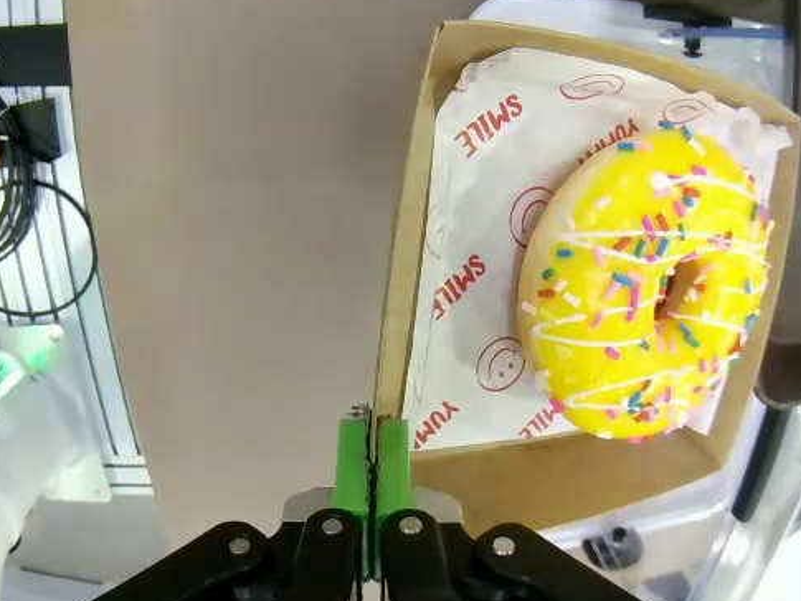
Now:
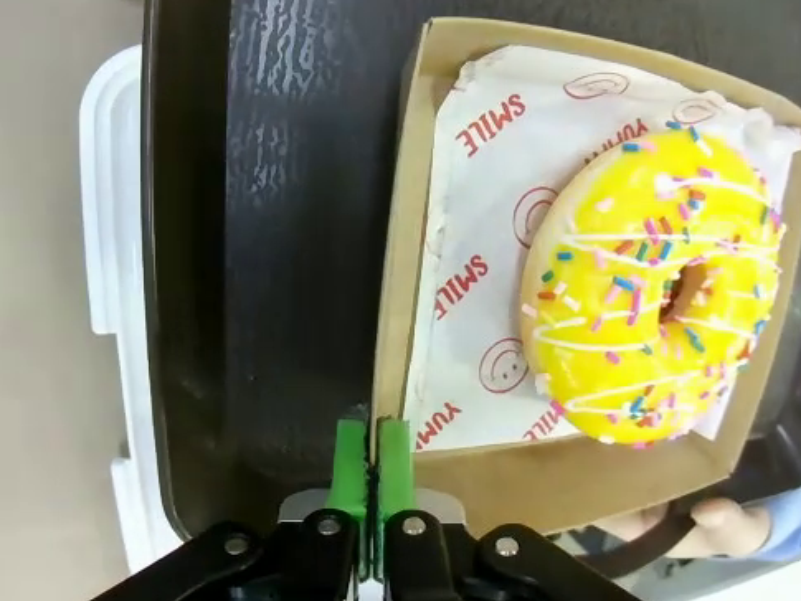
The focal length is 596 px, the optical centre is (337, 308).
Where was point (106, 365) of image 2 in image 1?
hidden
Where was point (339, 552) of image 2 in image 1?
on the gripper
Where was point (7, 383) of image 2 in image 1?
[338, 326]
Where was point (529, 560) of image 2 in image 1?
on the gripper
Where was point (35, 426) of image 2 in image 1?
[364, 368]
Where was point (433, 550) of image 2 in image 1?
on the gripper
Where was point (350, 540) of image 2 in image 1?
on the gripper
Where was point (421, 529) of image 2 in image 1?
on the gripper
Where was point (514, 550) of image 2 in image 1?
on the gripper
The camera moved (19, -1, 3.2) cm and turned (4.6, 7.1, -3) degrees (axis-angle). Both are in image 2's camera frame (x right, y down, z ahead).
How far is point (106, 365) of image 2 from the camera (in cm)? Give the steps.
In image 1: hidden, so can't triangulate
Depth ≈ 39.7 cm
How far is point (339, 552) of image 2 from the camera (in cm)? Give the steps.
In image 1: it moves with the camera, so can't triangulate
Depth ≈ 9.7 cm
